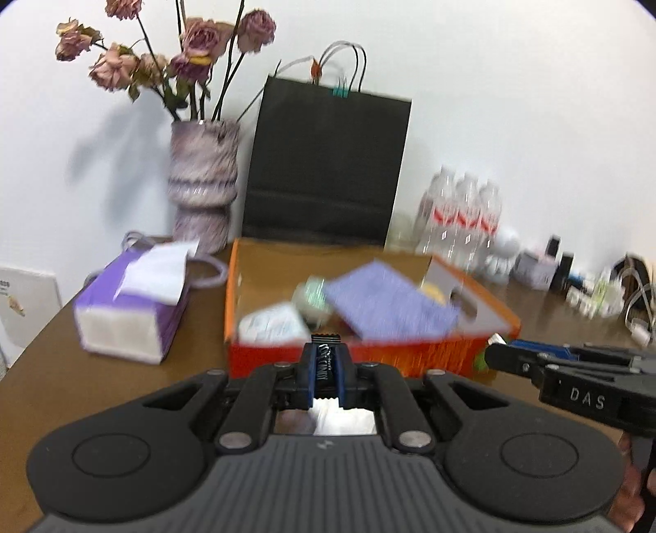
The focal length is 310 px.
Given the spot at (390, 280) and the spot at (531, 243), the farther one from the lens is the spot at (531, 243).
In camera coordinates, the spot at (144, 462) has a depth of 4.5 cm.
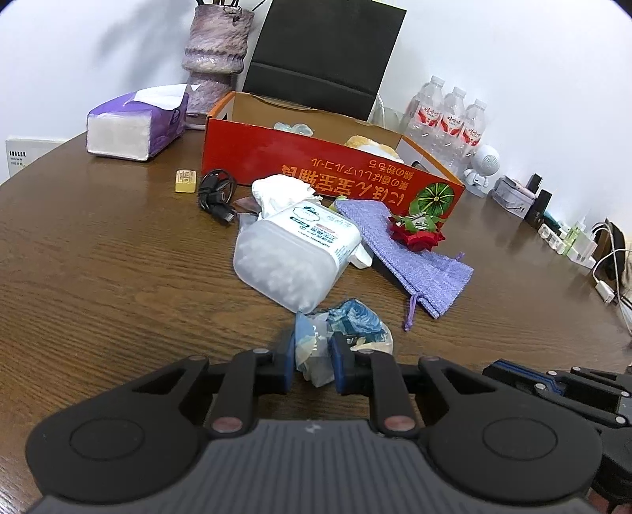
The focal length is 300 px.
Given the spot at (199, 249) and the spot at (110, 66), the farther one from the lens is the spot at (110, 66).
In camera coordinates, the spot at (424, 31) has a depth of 48.9 cm.
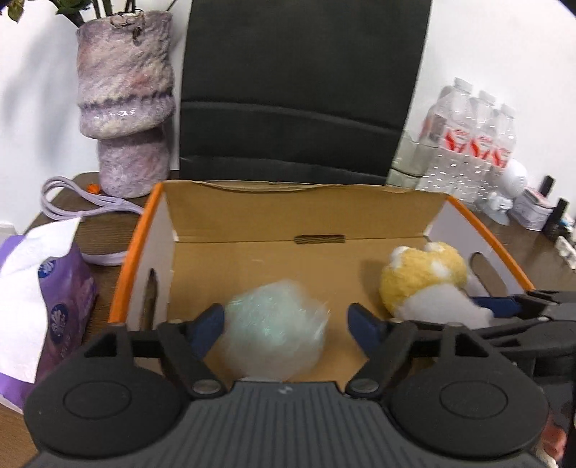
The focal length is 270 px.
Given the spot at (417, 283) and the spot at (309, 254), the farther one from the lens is the spot at (309, 254).
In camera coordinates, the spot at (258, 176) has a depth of 31.2 cm.
